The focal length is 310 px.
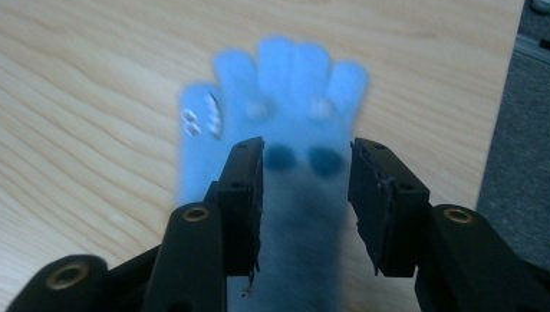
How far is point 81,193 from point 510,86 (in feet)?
3.750

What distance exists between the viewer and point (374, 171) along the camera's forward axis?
0.078 metres

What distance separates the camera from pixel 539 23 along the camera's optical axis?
101.7cm

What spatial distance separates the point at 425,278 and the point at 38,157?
0.160 m

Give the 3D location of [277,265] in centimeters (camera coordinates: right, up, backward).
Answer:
(0.1, -4.1, -11.7)

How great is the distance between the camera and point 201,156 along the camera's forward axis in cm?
13.2

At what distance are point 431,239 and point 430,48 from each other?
0.465 ft

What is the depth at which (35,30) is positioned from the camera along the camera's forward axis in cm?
17.3

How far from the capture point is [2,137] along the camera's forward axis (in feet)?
0.475

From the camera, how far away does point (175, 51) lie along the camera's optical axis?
16.7cm

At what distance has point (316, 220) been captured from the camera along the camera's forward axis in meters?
0.122

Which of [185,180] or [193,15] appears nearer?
[185,180]

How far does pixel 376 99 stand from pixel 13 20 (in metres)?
0.207

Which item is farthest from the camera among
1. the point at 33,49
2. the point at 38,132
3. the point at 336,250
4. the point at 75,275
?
the point at 33,49

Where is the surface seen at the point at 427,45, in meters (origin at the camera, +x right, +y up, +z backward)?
(0.084, 0.061, -0.171)

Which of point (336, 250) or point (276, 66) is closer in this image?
point (336, 250)

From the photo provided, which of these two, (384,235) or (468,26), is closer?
(384,235)

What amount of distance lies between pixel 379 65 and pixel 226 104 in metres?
0.085

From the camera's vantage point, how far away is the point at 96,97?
15.4 cm

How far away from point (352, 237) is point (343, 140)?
0.132 feet

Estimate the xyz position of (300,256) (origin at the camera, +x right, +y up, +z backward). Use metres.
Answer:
(0.010, -0.038, -0.119)

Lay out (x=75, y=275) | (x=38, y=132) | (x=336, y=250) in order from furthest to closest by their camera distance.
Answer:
(x=38, y=132) → (x=336, y=250) → (x=75, y=275)

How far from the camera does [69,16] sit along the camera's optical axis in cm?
17.8
